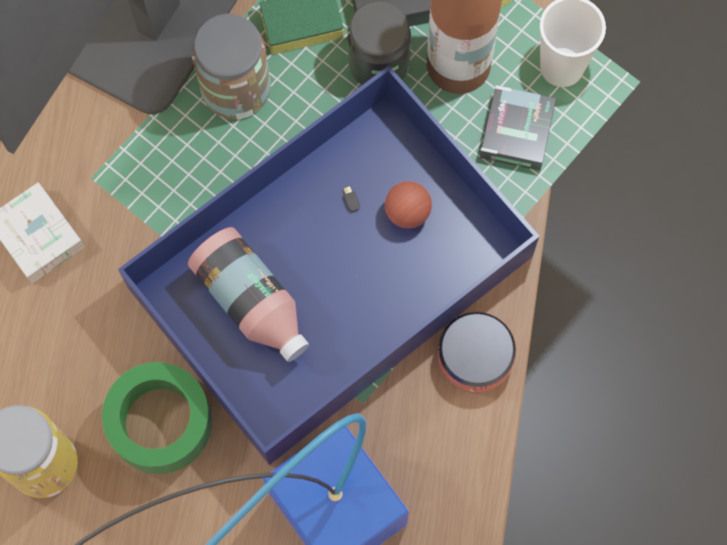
How much is the distance from the jar near (35, 453) to the bottle near (248, 292) (metres)? Digits only.
Answer: 0.29
Can you tell if the jar near (35, 453) is more than 3 metres away from the camera?
Answer: No
how far is it the point at (392, 101) to the point at (338, 299)
I need it in metres. Digits only.
Answer: 0.25
What's the z-distance of the bottle near (248, 292) from the camera (metres)? Digits only.
Answer: 1.80
Depth estimate for the sponge near (300, 23), please. I need it in metres. Digits only.
Answer: 1.94
What's the camera's distance to the point at (392, 101) (metres)? Digits only.
Answer: 1.94
Compute the depth difference, the point at (575, 165) minus the point at (341, 160). I need it in metres. Digits only.
Answer: 0.75
